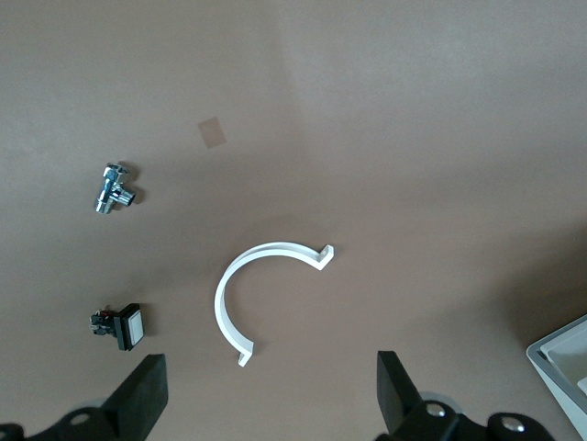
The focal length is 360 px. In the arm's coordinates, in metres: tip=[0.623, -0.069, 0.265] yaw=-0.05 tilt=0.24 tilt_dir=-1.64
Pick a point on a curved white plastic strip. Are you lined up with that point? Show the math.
Curved white plastic strip: at (298, 252)
Spot straight below the gripper: (288, 204)
Gap right in the picture ≈ 0.011 m
Gap up in the picture ≈ -0.054 m
Picture right, in the arm's axes = (cos(yaw), sin(yaw)) = (cos(-0.05), sin(-0.05)) = (0.999, -0.050)
Picture up, in the arm's axes = (-sin(yaw), cos(yaw)) = (0.050, 0.999)
Move = gap right × picture right + gap up × picture up = 0.011 × (0.999, -0.050) + (-0.054) × (0.050, 0.999) = (0.008, -0.054) m
New position = tip + move = (0.623, -0.069) + (0.008, -0.054) = (0.631, -0.123) m
Distance to move = √(0.008² + (-0.054)²) = 0.055 m
Lined up (within 0.02 m)? 0.055 ≥ 0.02, so no
